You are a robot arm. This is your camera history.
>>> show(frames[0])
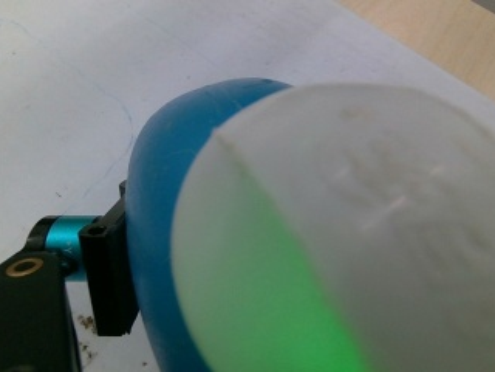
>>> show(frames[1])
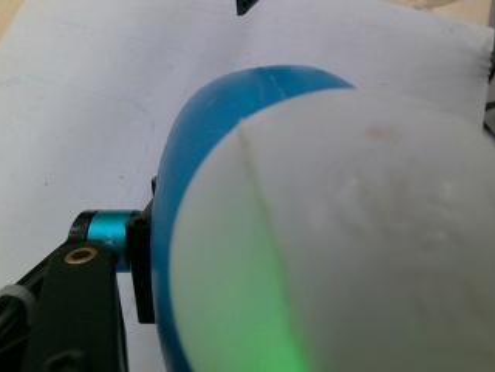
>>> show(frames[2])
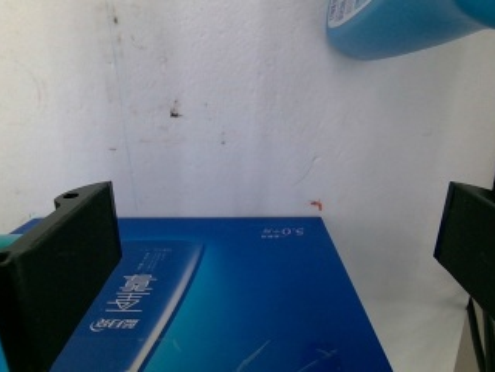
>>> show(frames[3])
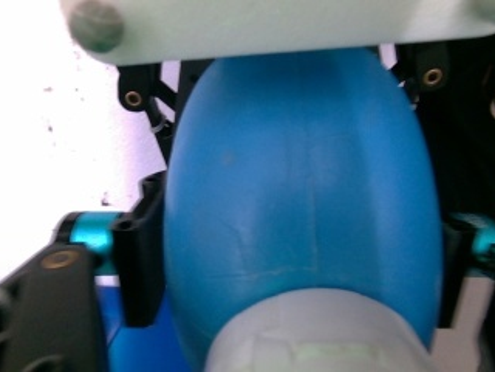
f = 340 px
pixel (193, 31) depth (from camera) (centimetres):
5
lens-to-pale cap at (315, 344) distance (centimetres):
5
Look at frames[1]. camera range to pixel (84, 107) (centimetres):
34
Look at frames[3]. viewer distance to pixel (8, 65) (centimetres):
26
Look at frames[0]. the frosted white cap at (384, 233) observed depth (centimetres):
15
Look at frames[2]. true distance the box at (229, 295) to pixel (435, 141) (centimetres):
20
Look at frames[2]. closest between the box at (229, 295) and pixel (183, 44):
box at (229, 295)
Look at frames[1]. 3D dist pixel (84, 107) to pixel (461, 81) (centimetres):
38
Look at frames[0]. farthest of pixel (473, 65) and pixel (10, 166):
pixel (473, 65)
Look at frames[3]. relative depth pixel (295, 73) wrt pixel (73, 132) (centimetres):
-21
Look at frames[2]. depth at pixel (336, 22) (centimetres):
21
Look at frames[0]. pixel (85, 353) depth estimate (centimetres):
19
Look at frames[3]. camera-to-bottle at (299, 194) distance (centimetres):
7
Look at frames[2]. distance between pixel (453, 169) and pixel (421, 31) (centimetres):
18
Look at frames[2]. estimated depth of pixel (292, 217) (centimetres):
28
